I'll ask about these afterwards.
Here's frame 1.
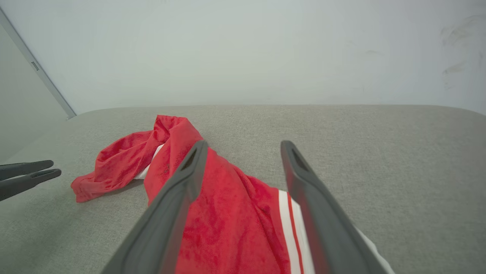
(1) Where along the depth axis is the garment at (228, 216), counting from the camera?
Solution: about 19.8 centimetres
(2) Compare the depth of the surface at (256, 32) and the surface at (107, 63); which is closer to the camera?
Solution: the surface at (256, 32)
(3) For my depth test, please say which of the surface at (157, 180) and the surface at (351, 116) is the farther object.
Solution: the surface at (351, 116)
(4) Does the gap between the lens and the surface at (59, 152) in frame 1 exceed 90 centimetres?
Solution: no
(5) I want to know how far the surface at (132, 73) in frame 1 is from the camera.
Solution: about 67.6 centimetres
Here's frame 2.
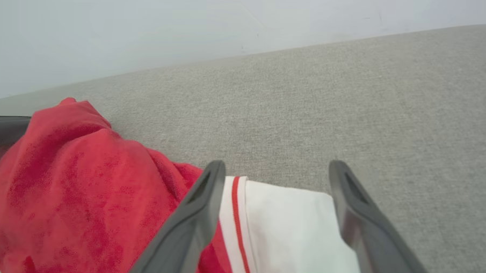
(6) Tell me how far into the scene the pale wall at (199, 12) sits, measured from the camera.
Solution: about 52.0 centimetres
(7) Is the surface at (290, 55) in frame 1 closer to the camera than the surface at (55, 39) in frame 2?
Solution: yes
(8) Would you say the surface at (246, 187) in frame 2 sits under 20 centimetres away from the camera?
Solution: yes
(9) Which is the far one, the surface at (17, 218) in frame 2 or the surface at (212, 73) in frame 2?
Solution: the surface at (212, 73) in frame 2
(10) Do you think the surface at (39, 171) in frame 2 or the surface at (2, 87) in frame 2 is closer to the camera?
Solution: the surface at (39, 171) in frame 2
